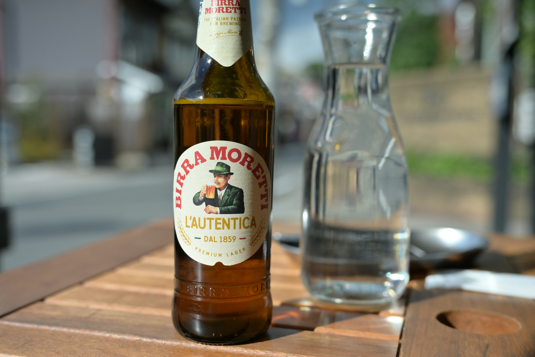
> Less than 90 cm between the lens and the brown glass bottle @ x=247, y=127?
Yes.
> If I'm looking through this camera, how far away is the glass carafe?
52.2 cm.
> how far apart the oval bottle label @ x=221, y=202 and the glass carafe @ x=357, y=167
12.0 cm.
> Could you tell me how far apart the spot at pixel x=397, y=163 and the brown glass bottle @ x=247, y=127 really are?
12.4 cm.
